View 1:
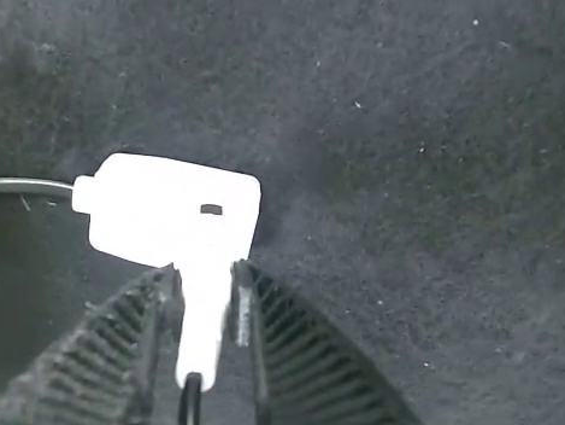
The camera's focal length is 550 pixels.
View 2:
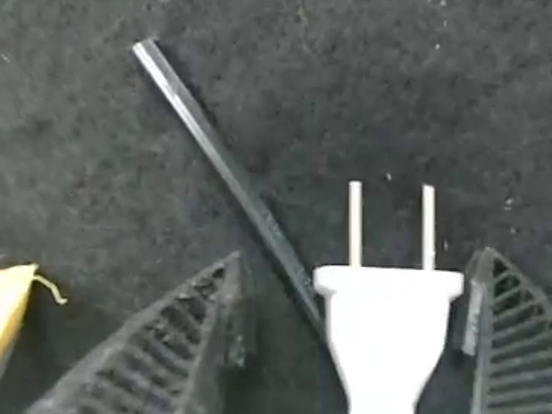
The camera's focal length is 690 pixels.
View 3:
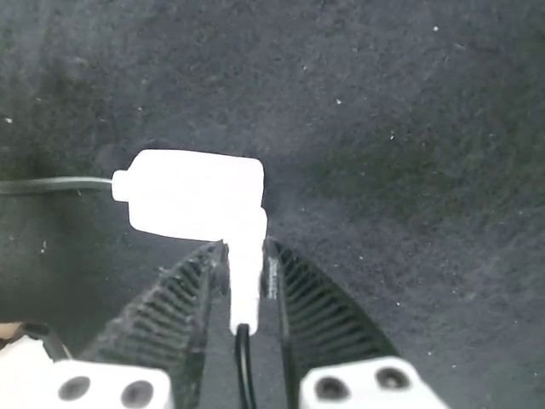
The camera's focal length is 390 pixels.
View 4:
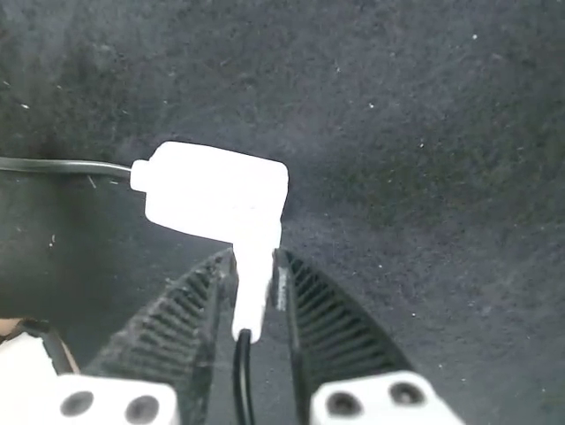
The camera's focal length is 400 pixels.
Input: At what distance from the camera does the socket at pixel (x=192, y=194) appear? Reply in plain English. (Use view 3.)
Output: The socket at pixel (x=192, y=194) sits 14.3 centimetres from the camera.
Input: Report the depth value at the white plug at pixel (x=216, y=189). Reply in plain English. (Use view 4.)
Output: The distance between the lens and the white plug at pixel (x=216, y=189) is 14.1 centimetres.
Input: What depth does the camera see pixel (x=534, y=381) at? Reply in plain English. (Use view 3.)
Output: The camera is separated from pixel (x=534, y=381) by 21.1 centimetres.
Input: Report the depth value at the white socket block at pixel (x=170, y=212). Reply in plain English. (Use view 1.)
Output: The white socket block at pixel (x=170, y=212) sits 15.4 centimetres from the camera.
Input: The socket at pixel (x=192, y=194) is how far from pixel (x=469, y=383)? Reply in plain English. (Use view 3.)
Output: Measured in 3D, the distance from pixel (x=469, y=383) to the socket at pixel (x=192, y=194) is 18.7 centimetres.
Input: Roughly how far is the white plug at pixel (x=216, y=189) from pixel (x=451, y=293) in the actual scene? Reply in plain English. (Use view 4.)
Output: The estimated distance from pixel (x=451, y=293) to the white plug at pixel (x=216, y=189) is 11.6 centimetres.
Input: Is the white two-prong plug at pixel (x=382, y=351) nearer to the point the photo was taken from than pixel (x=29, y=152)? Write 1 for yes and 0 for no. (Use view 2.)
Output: 1
